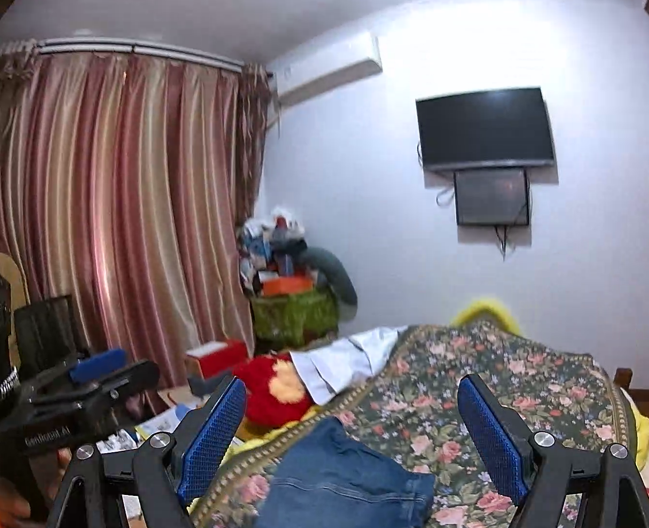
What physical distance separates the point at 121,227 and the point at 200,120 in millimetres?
981

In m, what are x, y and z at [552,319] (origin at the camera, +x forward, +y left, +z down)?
(1.250, -1.232, 0.274)

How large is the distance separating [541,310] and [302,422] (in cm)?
140.3

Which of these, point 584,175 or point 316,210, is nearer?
point 584,175

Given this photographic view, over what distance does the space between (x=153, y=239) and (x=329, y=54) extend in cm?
169.3

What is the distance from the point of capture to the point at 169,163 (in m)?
1.749

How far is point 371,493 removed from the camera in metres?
0.339

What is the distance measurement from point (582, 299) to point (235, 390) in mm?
1732

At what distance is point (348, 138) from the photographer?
6.247ft

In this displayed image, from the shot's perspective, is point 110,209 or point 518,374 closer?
point 518,374

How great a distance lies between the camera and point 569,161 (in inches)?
42.73

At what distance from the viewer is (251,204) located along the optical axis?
232.5cm

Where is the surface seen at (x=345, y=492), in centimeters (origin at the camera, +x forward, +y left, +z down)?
(34.7, -2.3, 33.5)

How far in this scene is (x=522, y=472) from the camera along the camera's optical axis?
51 mm

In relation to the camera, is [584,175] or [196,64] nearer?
[584,175]

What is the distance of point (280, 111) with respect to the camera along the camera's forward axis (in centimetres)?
226.9

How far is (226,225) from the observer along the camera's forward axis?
80.10 inches

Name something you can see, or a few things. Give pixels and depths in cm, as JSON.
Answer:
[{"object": "folded jeans", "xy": [344, 496], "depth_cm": 33.7}, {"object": "striped curtain", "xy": [121, 219], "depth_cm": 146.1}, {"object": "air conditioner", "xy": [329, 76], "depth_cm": 180.3}]
